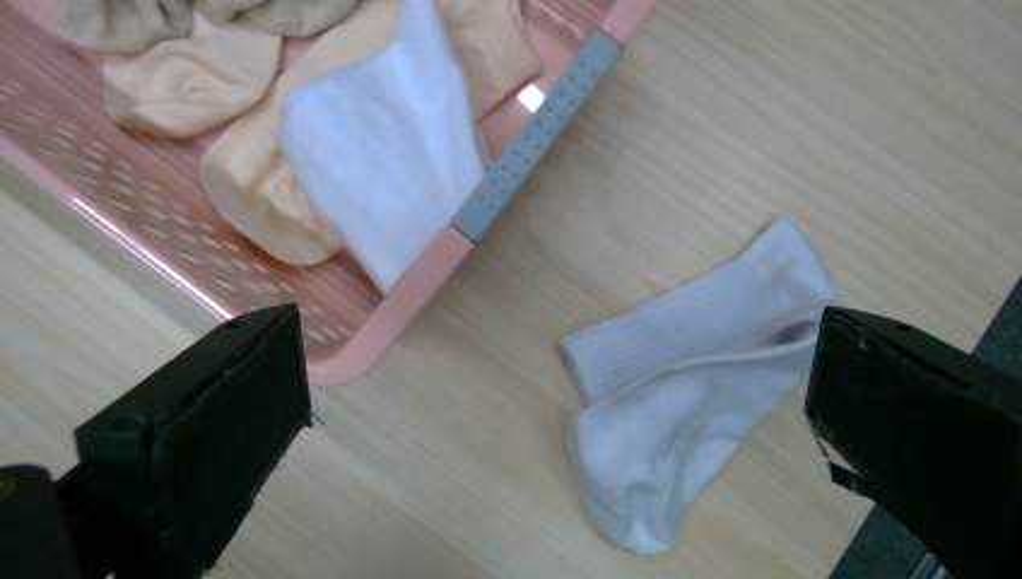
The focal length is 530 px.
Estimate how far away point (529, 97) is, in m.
0.246
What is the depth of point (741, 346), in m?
0.242
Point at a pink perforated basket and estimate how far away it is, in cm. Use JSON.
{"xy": [155, 227], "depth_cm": 17.8}
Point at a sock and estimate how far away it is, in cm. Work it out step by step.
Position in the image: (179, 88)
Edge pixels: (112, 115), (272, 35)
Span in pixels = √((272 − 112)² + (115 − 35)²) = 179 px
Physical span ≈ 8.0 cm
Distance = focal length × physical span ÷ span in pixels = 530 × 8.0 ÷ 179 = 23.7 cm
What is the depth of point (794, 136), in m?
0.250
